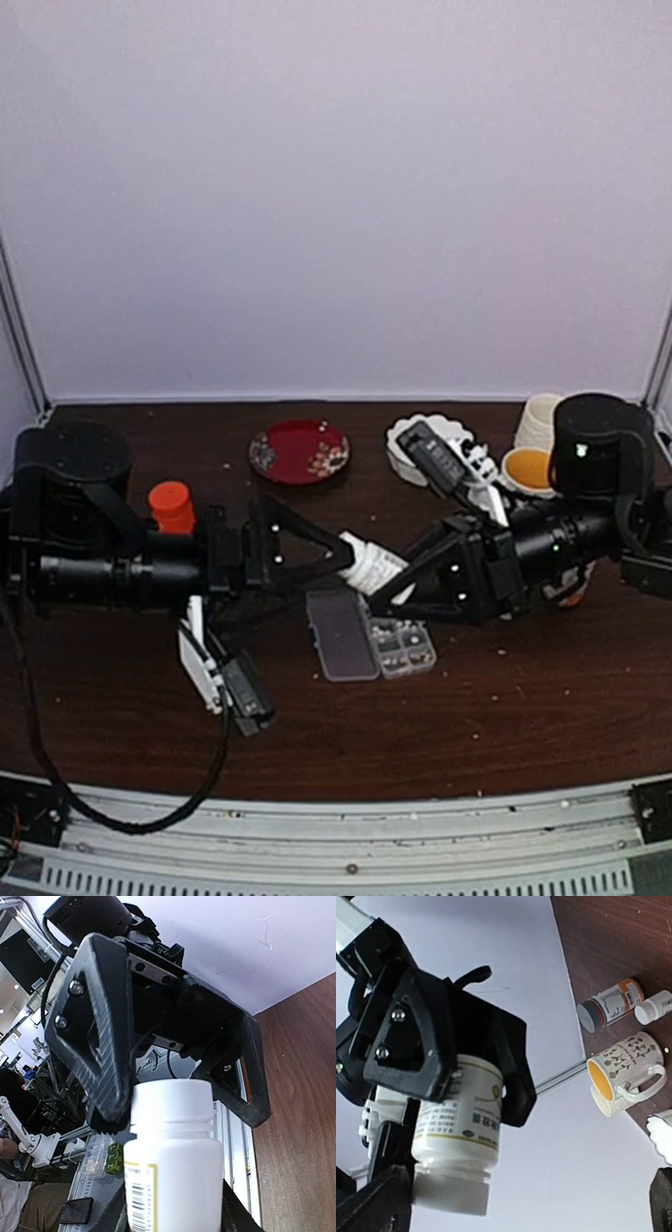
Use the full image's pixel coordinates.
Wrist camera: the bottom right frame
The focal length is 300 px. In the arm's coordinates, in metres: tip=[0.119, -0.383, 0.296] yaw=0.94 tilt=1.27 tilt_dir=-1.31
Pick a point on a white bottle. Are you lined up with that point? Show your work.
White bottle: at (455, 1132)
Where the gripper would land if lowered straight down: (532, 1188)
Error right in the image ≈ -0.030 m
Error up in the image ≈ 0.003 m
Image right, in the arm's axes = (cos(yaw), sin(yaw)) = (cos(0.94), sin(0.94)) = (0.590, 0.808)
Image up, in the arm's axes = (-sin(yaw), cos(yaw)) = (-0.808, 0.590)
Move = error right · image right + error up · image up = -0.030 · (0.590, 0.808) + 0.003 · (-0.808, 0.590) = (-0.020, -0.022) m
New position = tip + move = (0.119, -0.383) + (-0.020, -0.022) = (0.099, -0.405) m
Distance to move = √((-0.020)² + (-0.022)²) = 0.030 m
Lined up (within 0.02 m)? 0.030 ≥ 0.02, so no
